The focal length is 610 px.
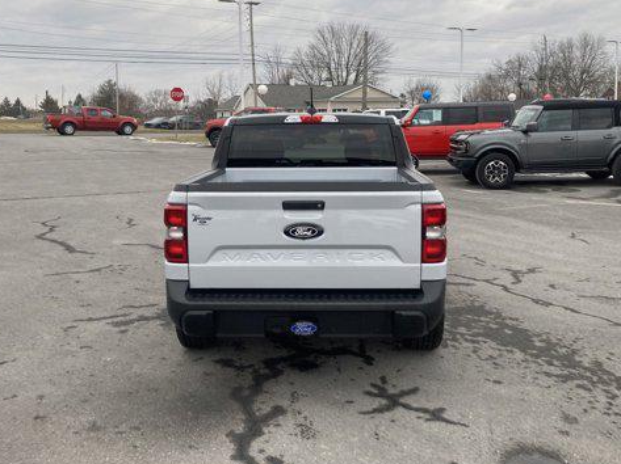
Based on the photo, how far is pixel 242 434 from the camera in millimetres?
3318

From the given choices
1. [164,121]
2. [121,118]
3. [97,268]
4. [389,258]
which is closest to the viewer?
[389,258]

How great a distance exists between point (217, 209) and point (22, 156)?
69.3ft

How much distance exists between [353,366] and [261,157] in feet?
6.16

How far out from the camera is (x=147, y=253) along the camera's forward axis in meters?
7.52

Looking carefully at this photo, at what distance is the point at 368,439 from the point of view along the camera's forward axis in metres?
3.27

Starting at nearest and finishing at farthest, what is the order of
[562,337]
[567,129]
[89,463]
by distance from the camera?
[89,463]
[562,337]
[567,129]

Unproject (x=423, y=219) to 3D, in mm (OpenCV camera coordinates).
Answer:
(664, -74, 3579)

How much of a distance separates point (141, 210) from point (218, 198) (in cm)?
763

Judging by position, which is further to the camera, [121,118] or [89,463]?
[121,118]

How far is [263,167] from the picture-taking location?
5046 millimetres

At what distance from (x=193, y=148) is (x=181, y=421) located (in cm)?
2600

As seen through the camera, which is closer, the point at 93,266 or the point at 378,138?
the point at 378,138

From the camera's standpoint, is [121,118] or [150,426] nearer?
[150,426]

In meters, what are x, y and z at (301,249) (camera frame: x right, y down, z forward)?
(-0.05, 0.10, 3.62)

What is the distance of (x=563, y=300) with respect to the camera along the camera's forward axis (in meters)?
5.70

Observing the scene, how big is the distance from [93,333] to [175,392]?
1370 mm

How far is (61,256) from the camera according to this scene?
294 inches

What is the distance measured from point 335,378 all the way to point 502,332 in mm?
1595

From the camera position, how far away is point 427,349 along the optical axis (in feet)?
14.4

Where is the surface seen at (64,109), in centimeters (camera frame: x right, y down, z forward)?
(-1678, -840, 4154)

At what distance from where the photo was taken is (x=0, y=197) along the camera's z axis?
490 inches

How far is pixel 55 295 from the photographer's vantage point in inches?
232
